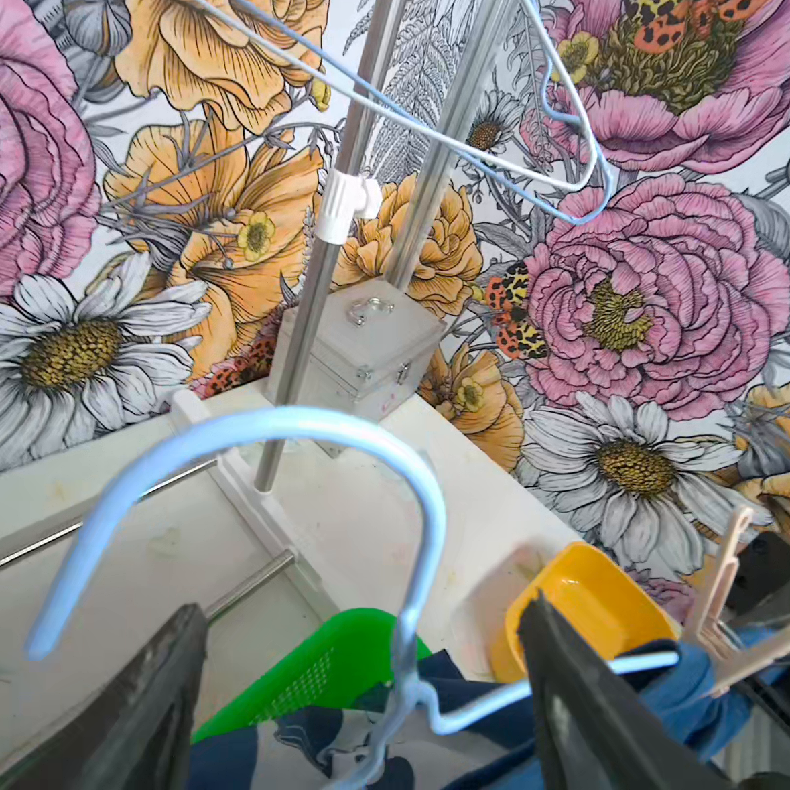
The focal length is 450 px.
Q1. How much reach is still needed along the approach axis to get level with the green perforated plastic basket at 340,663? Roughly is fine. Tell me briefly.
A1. Still 0.21 meters.

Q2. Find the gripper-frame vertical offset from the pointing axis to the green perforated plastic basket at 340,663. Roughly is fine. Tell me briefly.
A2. Looks like 0.34 meters down.

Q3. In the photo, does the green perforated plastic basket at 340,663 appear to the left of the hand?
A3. Yep.

